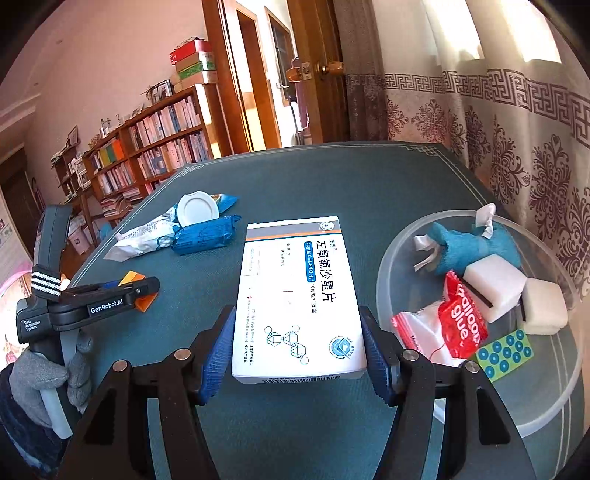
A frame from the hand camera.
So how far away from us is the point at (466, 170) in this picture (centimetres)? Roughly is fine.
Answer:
around 34 cm
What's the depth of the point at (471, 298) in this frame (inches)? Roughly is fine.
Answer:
around 5 in
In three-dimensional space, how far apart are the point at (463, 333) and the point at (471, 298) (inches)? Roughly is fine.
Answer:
around 1 in
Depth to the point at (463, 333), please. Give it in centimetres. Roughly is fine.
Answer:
around 11 cm
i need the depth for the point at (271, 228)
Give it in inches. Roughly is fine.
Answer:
around 6 in
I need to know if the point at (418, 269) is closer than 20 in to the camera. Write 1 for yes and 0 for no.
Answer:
1
